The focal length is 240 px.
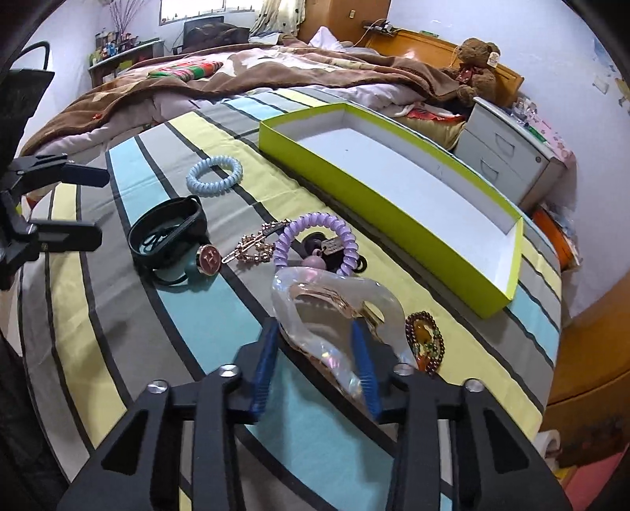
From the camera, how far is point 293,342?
0.334ft

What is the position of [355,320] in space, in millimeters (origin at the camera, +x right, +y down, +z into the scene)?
(20, 27, 112)

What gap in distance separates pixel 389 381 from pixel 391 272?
107 mm

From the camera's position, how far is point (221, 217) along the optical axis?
0.18 m

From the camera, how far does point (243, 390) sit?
0.07m

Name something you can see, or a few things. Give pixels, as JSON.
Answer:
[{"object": "window", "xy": [193, 10]}]

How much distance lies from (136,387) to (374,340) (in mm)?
135

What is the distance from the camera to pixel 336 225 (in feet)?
0.49

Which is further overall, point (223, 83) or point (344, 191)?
point (223, 83)

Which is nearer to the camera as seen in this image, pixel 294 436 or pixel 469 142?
pixel 294 436

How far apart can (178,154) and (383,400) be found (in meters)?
0.29

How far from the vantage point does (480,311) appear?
0.16 meters

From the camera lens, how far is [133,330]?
0.12 m

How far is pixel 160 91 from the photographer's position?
431mm

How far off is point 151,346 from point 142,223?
0.315 ft

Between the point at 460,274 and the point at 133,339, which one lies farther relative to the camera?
the point at 460,274

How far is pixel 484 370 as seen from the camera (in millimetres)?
132

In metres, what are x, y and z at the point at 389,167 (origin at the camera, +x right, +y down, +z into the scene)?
(0.086, -0.109, 0.249)
